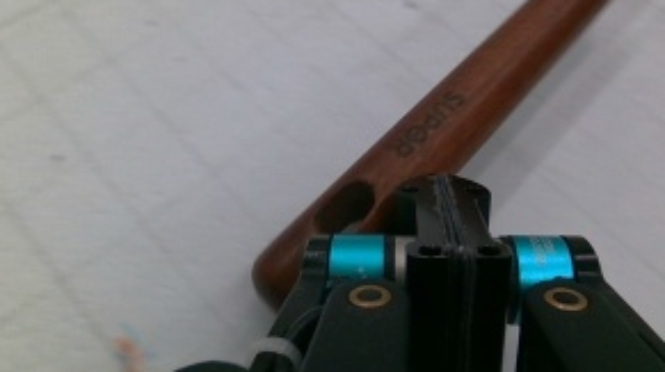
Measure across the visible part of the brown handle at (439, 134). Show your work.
Actual size: about 1.6 cm
Edge pixels: (413, 107), (465, 161)
Size in pixels = sqrt((465 - 413)^2 + (161 - 107)^2) = 75 px
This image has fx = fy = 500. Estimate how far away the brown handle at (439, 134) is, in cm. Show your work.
Distance = focal length * actual size / size in pixels = 500 * 1.6 / 75 = 10.7 cm
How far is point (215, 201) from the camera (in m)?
0.119
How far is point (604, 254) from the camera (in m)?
0.119
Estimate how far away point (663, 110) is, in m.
0.141
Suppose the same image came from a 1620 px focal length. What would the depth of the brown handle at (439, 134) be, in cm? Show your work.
Distance = focal length * actual size / size in pixels = 1620 * 1.6 / 75 = 34.6 cm
